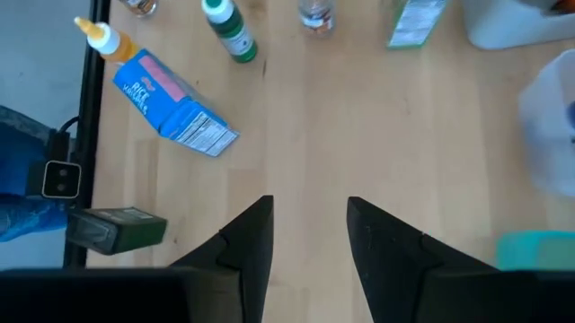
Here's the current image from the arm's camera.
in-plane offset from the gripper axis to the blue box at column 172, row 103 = 10.3 centimeters to the left; 1.5 centimeters up
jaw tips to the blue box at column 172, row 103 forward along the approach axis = 14.0 centimeters
